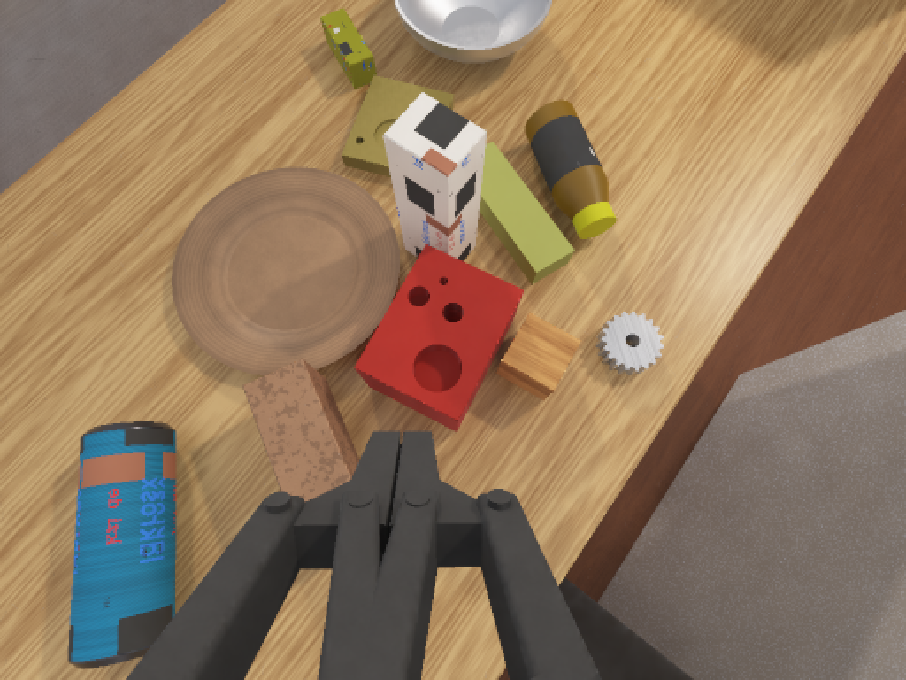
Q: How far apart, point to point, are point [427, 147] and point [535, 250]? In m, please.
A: 0.14
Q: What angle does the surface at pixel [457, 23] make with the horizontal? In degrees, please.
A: 0
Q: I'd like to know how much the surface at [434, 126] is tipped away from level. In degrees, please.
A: 0
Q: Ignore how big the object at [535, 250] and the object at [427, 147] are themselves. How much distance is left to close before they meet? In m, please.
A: 0.02
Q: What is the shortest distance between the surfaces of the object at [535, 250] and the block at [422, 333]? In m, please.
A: 0.03
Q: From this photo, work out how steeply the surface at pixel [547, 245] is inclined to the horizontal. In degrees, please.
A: 0
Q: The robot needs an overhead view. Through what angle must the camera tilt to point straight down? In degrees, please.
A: 16
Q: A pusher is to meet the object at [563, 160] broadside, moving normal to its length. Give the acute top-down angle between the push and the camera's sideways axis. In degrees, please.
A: 19
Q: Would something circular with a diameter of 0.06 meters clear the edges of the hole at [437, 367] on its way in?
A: nope
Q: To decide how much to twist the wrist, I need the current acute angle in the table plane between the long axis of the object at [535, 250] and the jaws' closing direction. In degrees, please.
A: 59
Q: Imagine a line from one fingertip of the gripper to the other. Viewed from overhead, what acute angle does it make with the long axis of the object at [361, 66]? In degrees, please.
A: 62
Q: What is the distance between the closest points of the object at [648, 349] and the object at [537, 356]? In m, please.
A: 0.02
